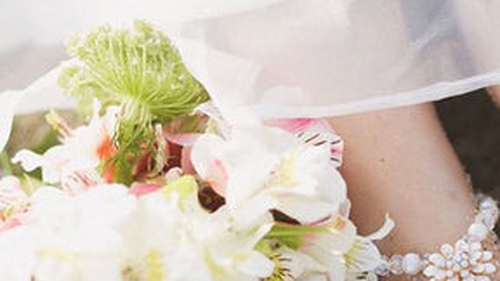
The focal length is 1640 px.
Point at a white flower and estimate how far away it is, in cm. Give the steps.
Location: (269, 174)
Edge pixels: (191, 153), (346, 195)
Apparent size = sqrt((346 - 191)**2 + (195 - 153)**2) = 161 px
Actual size ~ 6.2 cm
Depth = focal length * actual size / apparent size = 1640 * 6.2 / 161 = 63.2 cm
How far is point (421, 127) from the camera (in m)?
0.739
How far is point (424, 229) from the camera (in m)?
0.731
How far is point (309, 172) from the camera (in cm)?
63.7
